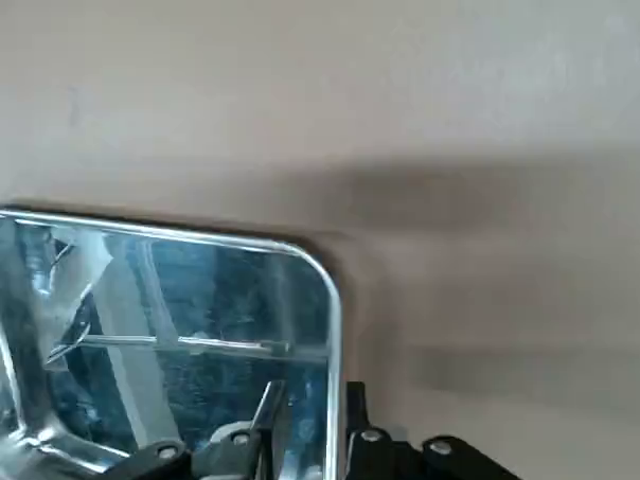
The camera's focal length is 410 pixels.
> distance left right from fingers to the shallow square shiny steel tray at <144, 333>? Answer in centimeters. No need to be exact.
10 centimeters left
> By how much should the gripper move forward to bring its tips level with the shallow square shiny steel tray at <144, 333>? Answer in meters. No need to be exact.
0.08 meters
